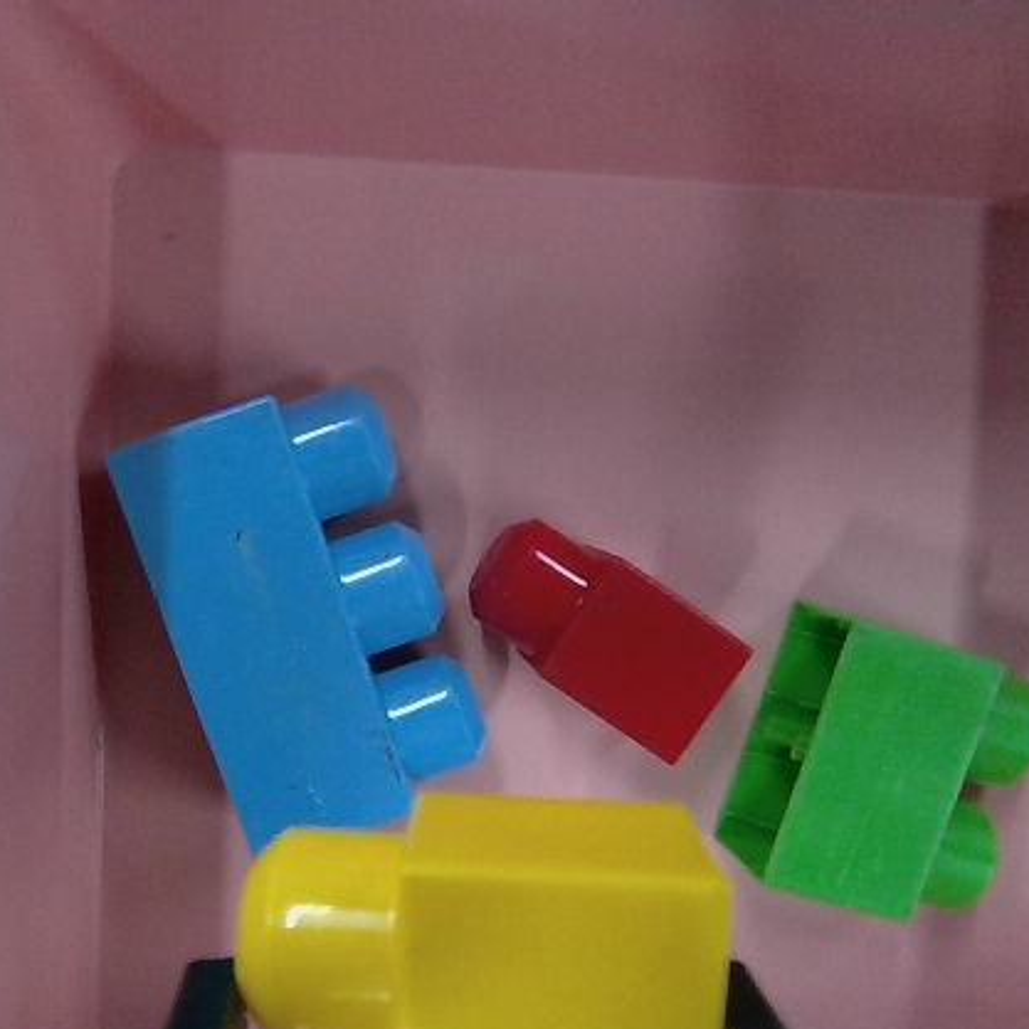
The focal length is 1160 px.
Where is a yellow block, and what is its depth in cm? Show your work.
Pixel: (529, 948)
Edges: (243, 989), (724, 989)
Apparent size = 724 - 243 = 481 px
True size ≈ 5.7 cm
Depth = focal length · true size / apparent size = 1160 · 5.7 / 481 = 13.7 cm
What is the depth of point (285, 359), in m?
0.263
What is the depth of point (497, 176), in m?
0.258
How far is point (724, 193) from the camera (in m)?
0.261
